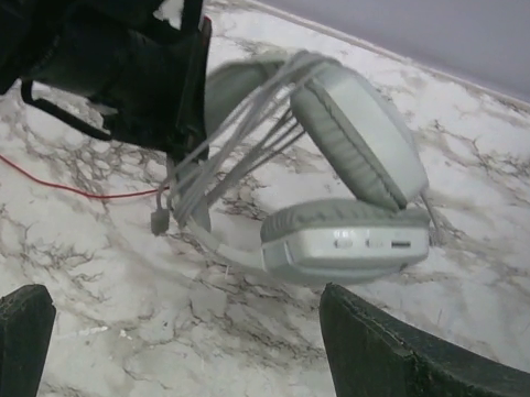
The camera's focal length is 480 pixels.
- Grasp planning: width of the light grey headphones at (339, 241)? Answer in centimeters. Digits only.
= 18.0
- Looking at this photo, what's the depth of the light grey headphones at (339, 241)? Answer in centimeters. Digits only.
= 31.3
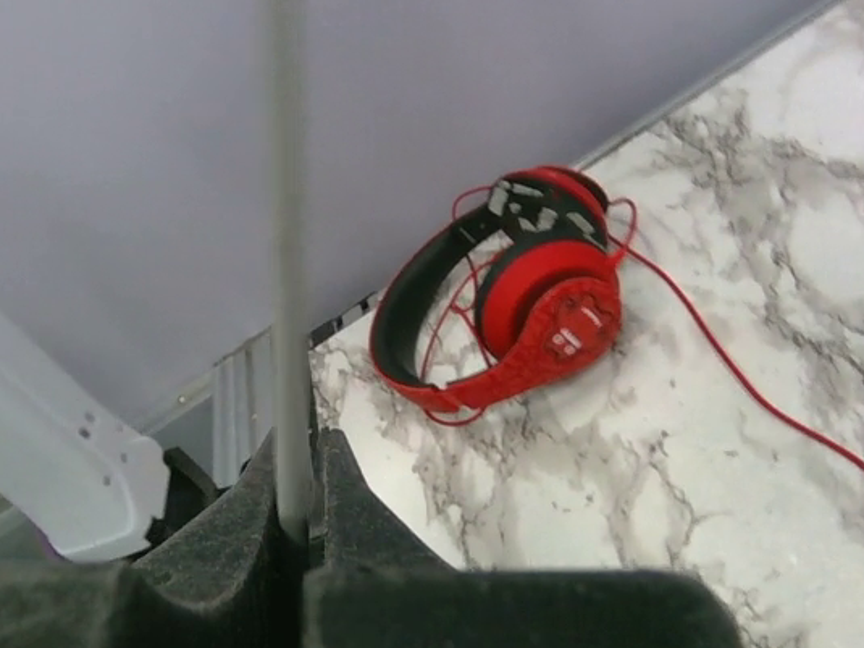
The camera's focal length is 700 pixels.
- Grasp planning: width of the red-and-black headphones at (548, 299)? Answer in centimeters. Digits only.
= 17.1
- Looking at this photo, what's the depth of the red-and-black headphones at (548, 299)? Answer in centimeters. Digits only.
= 39.1
